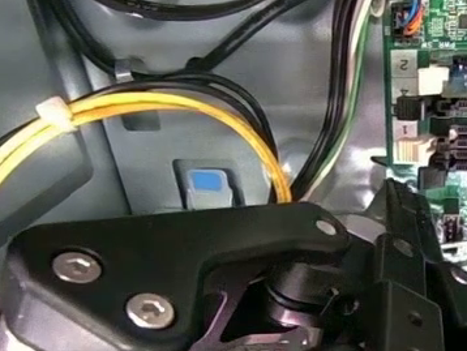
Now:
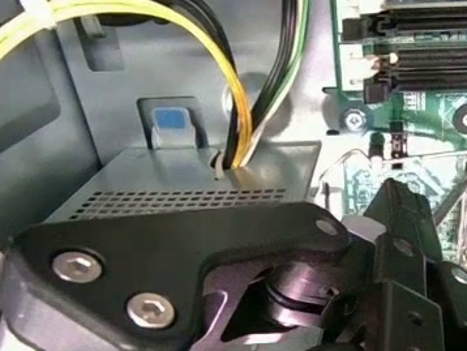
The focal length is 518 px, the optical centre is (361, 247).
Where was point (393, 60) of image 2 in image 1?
[452, 137]
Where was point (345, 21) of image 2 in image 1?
[400, 96]
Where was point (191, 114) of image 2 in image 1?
[228, 176]
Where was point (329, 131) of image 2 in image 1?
hidden
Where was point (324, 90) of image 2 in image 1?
[373, 159]
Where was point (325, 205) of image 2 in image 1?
hidden
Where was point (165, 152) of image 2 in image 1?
hidden
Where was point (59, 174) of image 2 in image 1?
hidden
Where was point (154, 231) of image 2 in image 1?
on the gripper
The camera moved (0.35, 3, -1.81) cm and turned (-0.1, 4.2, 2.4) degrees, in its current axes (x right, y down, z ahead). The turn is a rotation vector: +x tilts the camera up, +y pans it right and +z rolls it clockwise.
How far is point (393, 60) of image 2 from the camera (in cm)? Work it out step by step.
Match in image 1: (452, 137)
Lens distortion: small
Without the rotation = (452, 137) rotated by (0.1, -4.2, -2.4) degrees = (409, 134)
Disparity in y = 134 − 60 = 74 px
Pixels from centre = 134 − 247 = -113 px
Depth = (focal length × move down − pixels from centre × move ahead) ÷ disparity = (518 × 3 − (-113) × (-1.81)) ÷ 74 = (1554 − 204.53) ÷ 74 = 1349.47 ÷ 74 = 18.2 cm
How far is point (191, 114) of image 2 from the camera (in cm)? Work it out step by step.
Match in image 1: (228, 176)
Lens distortion: small
Without the rotation = (228, 176) rotated by (0.1, -4.2, -2.4) degrees = (184, 180)
Disparity in y = 180 − 114 = 66 px
Pixels from centre = 180 − 247 = -67 px
Depth = (focal length × move down − pixels from centre × move ahead) ÷ disparity = (518 × 3 − (-67) × (-1.81)) ÷ 66 = (1554 − 121.27) ÷ 66 = 1432.73 ÷ 66 = 21.7 cm
